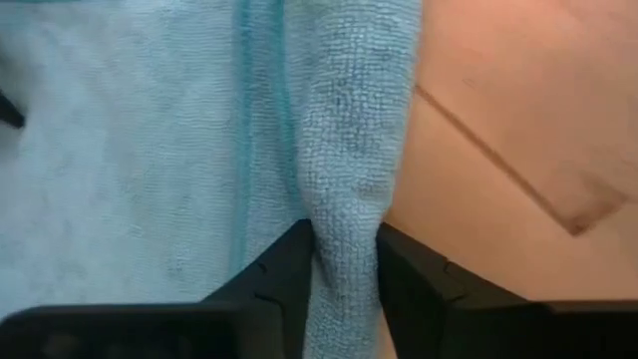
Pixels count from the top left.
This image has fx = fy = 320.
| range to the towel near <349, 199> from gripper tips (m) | 0.016 |
